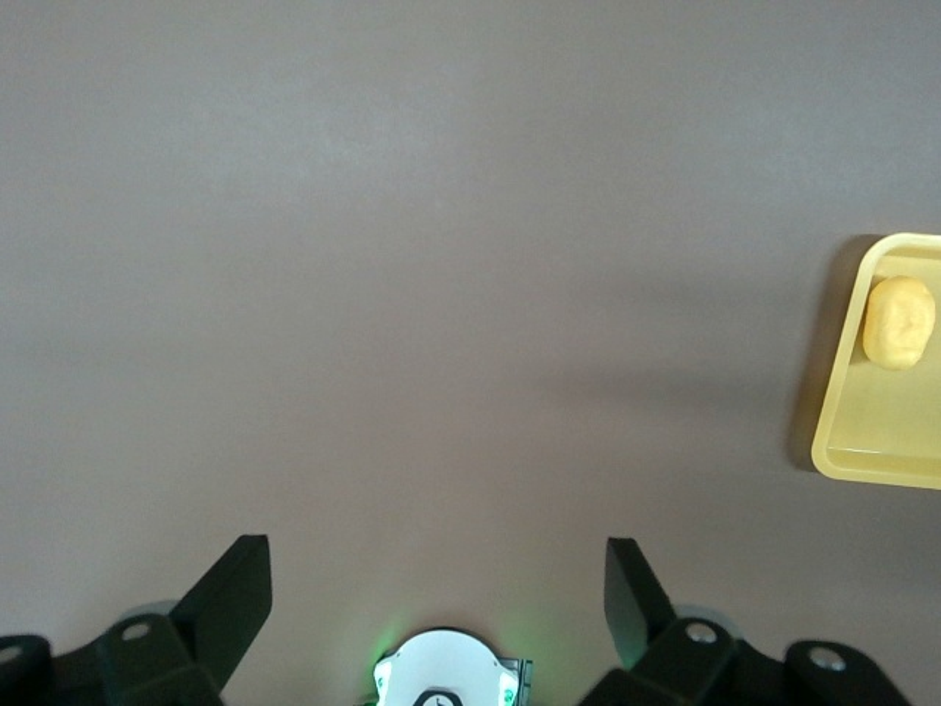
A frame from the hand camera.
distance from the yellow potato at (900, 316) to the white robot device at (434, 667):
65 cm
